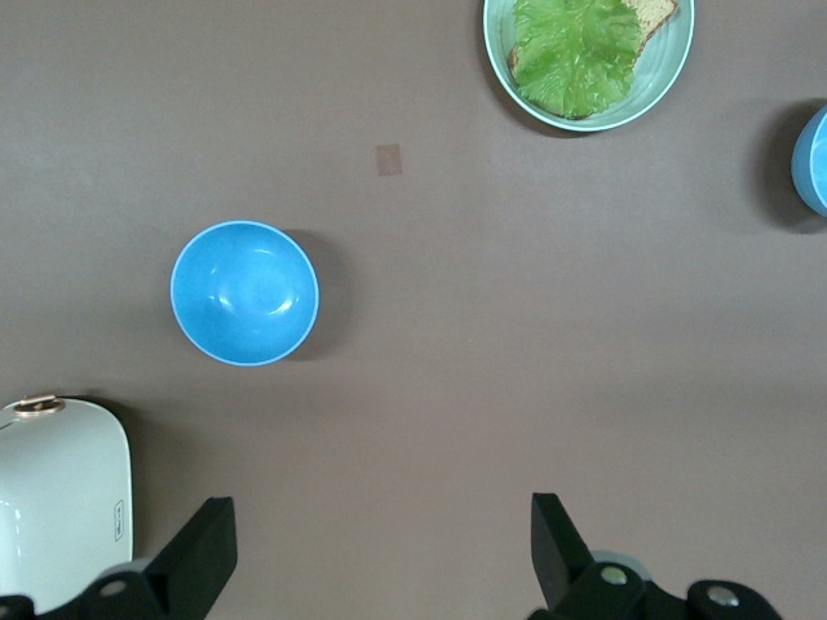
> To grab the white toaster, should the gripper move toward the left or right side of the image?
left
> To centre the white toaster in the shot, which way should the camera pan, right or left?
left
